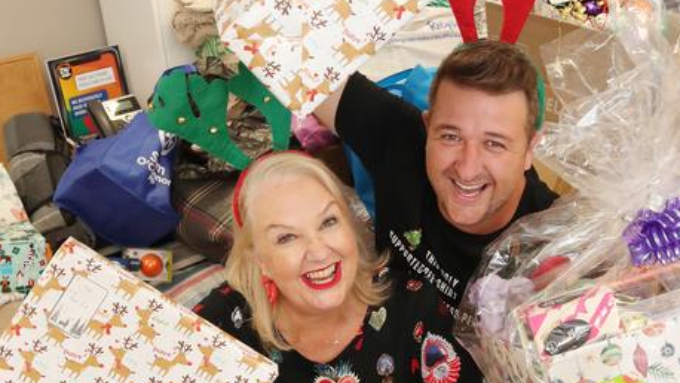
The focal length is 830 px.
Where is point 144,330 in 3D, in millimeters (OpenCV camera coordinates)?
(-284, 203, 1227)

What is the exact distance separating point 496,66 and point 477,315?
1.68 ft

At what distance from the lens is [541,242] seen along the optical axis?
1.31 meters

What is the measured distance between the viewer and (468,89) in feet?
5.05

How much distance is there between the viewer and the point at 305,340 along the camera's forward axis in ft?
4.96

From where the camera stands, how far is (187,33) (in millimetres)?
2989

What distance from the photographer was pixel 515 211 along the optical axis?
164cm

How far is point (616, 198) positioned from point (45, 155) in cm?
217

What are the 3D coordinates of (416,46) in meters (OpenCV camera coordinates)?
(0.24, -0.46, 2.64)

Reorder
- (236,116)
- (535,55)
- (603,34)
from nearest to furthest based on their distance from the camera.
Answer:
(603,34), (535,55), (236,116)

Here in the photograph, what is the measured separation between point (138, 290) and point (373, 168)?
75cm

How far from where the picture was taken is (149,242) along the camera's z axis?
8.33ft

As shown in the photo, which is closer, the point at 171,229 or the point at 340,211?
the point at 340,211

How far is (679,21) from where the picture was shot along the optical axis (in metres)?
1.38

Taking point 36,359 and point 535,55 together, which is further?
point 535,55

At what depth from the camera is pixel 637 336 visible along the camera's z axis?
1.07 meters

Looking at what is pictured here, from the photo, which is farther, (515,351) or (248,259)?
(248,259)

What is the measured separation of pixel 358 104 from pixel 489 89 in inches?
15.9

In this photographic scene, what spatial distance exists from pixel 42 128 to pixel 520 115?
2086mm

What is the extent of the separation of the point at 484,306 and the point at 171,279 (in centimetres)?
142

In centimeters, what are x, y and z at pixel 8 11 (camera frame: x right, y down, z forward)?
(-129, -70, 329)

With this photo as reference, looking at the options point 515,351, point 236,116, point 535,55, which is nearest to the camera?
point 515,351

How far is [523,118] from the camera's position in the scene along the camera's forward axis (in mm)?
1551
